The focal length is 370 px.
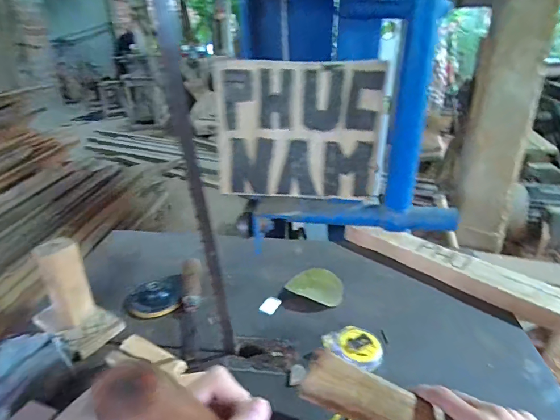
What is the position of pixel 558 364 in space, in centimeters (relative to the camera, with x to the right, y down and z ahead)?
(109.7, 61.0, 145.2)

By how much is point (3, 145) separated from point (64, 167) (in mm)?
231

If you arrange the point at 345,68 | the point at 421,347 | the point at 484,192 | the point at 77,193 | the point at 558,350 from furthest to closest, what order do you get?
the point at 77,193 → the point at 558,350 → the point at 484,192 → the point at 421,347 → the point at 345,68

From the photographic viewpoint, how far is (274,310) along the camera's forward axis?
0.61 meters

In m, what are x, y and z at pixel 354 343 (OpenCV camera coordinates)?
(0.103, 0.186, 0.512)

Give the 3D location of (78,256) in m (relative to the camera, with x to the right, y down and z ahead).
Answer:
(-0.295, 0.068, 0.538)

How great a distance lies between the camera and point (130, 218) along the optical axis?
198.7 cm

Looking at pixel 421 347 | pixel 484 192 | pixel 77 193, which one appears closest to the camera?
pixel 421 347

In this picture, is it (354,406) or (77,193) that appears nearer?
(354,406)

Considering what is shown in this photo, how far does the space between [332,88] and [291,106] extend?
4.7 cm

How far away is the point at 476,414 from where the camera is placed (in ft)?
1.12

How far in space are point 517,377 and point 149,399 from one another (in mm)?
529

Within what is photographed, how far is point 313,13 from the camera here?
2.676 feet

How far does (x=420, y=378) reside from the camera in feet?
1.65

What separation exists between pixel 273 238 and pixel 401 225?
0.43 m

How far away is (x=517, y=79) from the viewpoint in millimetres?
1005

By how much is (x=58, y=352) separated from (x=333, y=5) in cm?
81.9

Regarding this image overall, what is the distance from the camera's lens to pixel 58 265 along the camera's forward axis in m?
0.52

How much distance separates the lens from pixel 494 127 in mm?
1086

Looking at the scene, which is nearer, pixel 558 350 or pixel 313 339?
pixel 313 339

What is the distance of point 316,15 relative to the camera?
81.5 cm

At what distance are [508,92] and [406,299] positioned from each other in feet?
2.47

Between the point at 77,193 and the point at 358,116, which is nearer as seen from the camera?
the point at 358,116
